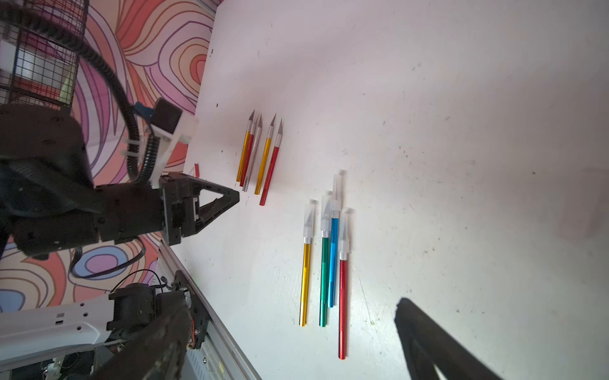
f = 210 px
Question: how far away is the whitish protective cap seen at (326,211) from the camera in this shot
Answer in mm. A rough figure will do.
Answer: 268

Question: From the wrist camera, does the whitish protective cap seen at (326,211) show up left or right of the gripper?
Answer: right

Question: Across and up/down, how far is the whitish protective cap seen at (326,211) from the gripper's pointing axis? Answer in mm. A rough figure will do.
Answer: right by 39 / down by 55

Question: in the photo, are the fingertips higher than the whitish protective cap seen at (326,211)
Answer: no

